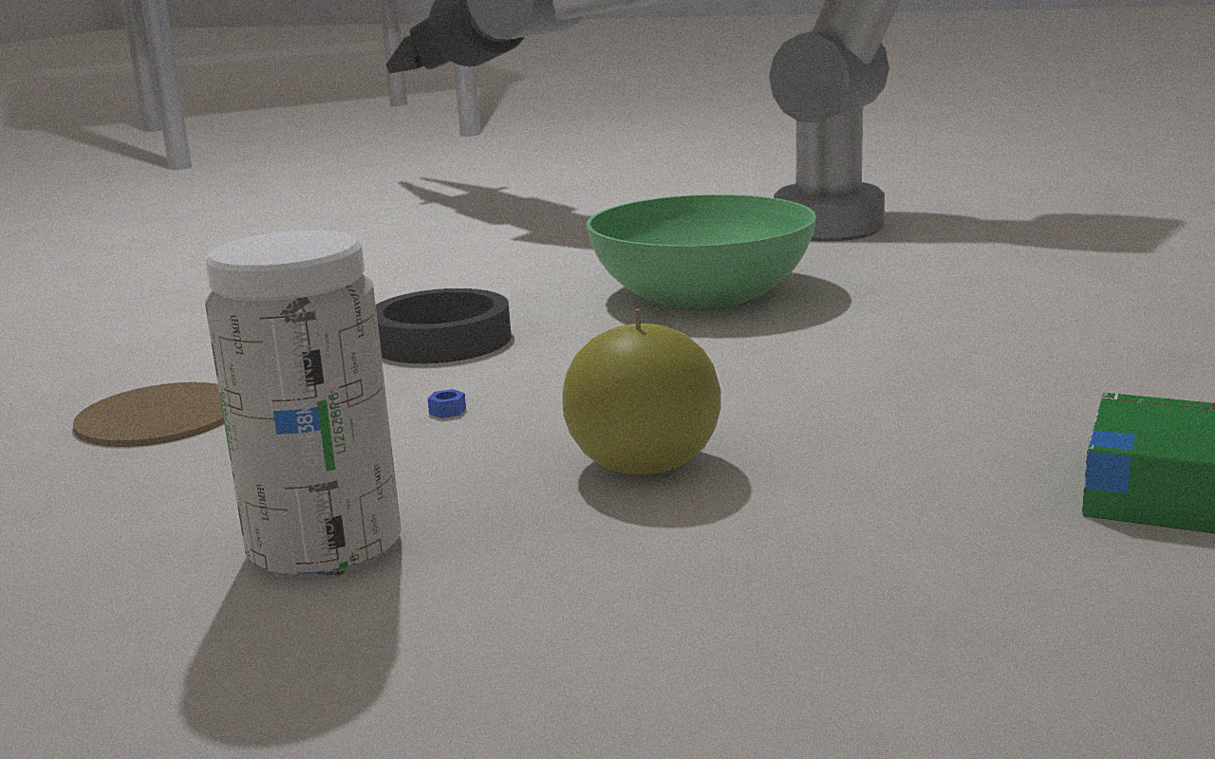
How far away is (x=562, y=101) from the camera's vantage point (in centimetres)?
202.4

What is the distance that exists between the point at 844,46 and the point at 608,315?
320 mm

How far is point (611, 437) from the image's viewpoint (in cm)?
62.7

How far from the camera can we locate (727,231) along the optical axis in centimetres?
101.7

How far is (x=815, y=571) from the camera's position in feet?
1.827

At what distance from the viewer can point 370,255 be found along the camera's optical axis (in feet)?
3.725

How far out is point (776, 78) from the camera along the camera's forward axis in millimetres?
1083

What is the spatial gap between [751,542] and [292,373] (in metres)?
0.216

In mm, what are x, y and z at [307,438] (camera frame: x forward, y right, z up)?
(545, -127, -25)

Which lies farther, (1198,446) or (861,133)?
(861,133)

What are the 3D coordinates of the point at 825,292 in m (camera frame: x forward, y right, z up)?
(0.957, 0.161, 0.064)

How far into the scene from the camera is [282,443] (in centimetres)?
54.5

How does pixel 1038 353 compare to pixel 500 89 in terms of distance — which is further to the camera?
pixel 500 89

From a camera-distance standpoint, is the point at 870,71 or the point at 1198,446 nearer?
the point at 1198,446

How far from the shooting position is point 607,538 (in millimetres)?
597

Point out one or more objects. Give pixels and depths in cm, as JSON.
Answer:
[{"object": "bowl", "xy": [701, 265], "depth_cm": 87.4}, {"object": "jar", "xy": [303, 401], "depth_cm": 53.9}]

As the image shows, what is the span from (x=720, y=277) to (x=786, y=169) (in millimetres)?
568

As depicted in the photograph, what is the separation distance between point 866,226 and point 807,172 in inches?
2.69
